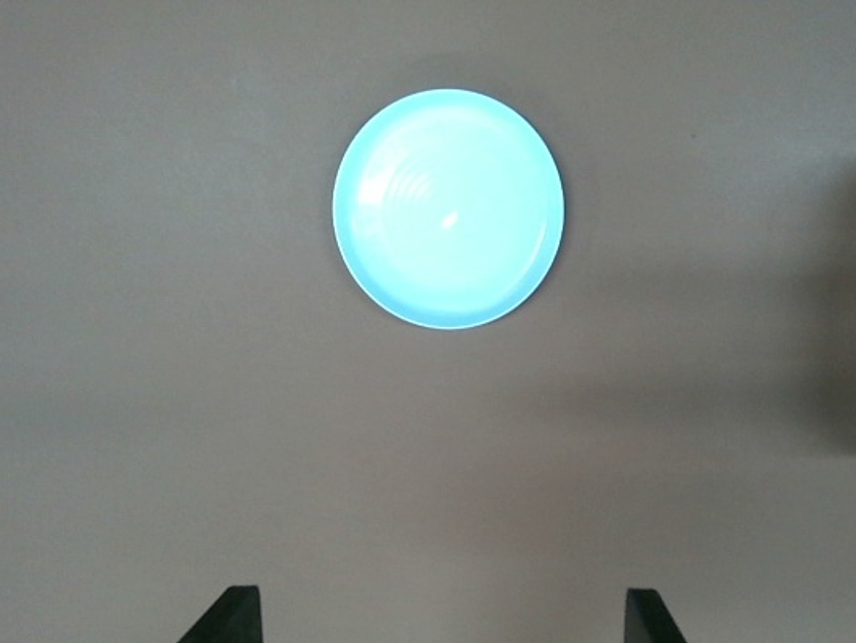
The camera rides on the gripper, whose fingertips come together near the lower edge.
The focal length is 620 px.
- gripper tip distance to the light blue plate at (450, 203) (meters): 0.404
